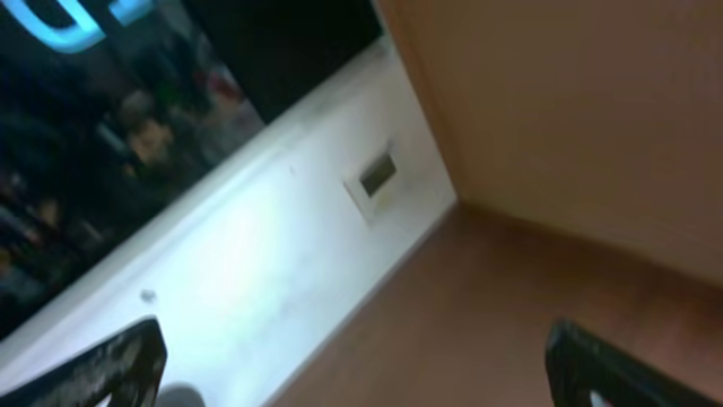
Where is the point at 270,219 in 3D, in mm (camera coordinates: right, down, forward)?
(-140, 28, 588)

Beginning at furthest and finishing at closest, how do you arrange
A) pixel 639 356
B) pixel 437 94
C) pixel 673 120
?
pixel 437 94 > pixel 639 356 > pixel 673 120

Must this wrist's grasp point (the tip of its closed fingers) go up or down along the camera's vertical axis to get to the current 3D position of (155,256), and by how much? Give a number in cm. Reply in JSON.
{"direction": "down", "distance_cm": 3.9}

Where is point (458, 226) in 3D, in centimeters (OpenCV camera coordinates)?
(21.7, 5.3, 79.9)

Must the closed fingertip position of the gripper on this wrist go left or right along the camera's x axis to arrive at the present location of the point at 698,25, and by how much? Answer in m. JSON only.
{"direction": "right", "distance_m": 0.330}

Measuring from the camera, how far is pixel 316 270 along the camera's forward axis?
67.3 cm

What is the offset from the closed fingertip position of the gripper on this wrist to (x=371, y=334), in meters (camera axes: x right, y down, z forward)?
(0.025, 0.217, 0.605)

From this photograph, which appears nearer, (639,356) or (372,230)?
(639,356)

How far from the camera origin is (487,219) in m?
0.778

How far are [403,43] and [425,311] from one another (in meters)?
0.485

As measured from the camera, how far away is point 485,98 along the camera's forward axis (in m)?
0.599

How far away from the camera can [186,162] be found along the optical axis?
53.7 centimetres

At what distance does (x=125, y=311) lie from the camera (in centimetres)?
49.8

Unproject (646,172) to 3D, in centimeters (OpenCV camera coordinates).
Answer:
(38.9, -4.0, 49.0)

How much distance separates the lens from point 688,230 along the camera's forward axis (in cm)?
50.5

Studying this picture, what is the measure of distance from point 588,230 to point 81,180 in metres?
0.780

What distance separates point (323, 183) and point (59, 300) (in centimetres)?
40.0

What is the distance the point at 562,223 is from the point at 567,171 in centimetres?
12.9

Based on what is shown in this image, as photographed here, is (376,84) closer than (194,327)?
No

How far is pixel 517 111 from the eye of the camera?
1.871ft

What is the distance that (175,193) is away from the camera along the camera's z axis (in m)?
0.541

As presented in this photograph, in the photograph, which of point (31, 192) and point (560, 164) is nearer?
point (31, 192)

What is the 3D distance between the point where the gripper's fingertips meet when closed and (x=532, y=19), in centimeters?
50.0

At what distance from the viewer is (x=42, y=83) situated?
1.408ft

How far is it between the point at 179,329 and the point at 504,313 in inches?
20.53

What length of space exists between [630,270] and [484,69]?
1.297 ft

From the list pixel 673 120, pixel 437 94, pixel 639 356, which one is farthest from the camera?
pixel 437 94
